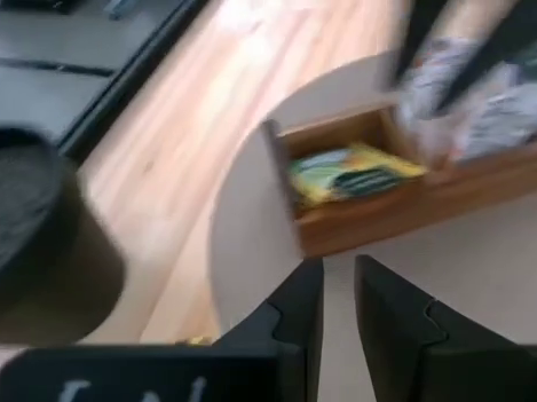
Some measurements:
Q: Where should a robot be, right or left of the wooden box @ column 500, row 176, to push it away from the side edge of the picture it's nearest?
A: right
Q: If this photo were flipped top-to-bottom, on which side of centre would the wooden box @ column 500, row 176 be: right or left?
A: right
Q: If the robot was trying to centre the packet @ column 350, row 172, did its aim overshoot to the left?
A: yes
